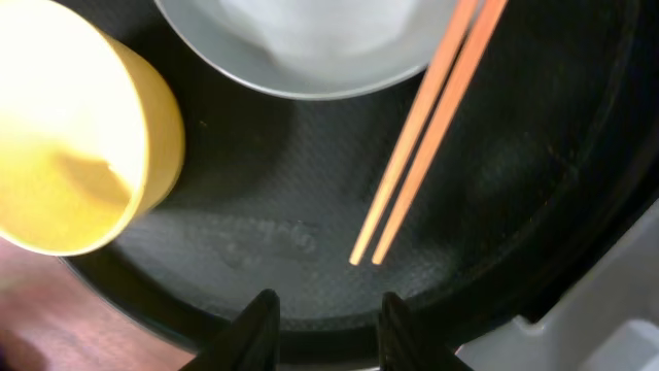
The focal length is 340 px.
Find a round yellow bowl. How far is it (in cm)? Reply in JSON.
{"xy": [93, 125], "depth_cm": 20.1}
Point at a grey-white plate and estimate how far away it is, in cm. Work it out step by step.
Pixel: (307, 49)
Edge pixels: (195, 49), (434, 49)
Size in the image = 434 − 195 = 239 px
Actual size ≈ 11.2 cm
Distance from the camera = focal length × actual size ÷ size in the image = 340 × 11.2 ÷ 239 = 15.9 cm
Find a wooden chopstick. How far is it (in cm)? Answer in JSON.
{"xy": [381, 199], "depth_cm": 17.3}
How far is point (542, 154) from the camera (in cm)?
15.4
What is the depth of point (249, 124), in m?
0.184
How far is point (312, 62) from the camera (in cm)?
16.8
